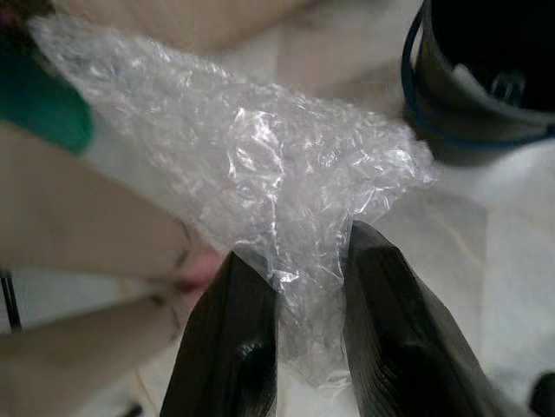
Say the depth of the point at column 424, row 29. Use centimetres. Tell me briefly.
The depth is 42.2 centimetres.
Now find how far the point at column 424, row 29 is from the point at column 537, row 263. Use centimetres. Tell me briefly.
Best guess: 48.4 centimetres.
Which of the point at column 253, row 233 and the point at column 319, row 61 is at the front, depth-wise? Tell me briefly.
The point at column 253, row 233 is the nearer one.
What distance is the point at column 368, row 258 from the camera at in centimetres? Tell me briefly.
Somewhere near 7.4 centimetres.
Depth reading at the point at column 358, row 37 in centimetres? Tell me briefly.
84.2 centimetres or so.
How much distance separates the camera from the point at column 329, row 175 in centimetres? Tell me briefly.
Close to 9.5 centimetres.
